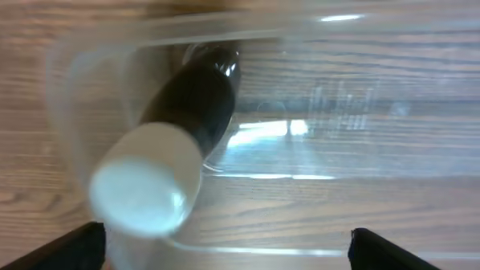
To hold on to the part of the container near (347, 153) with a single half-width crop, which side should I cut away, left or right?
left
Which side should I shove the smaller dark bottle near (146, 177) from, left or right, so it slides out of the frame across the closer side edge?
right
If the image were rotated 180 degrees, which side would the container near (347, 153) be on, left or right?
left
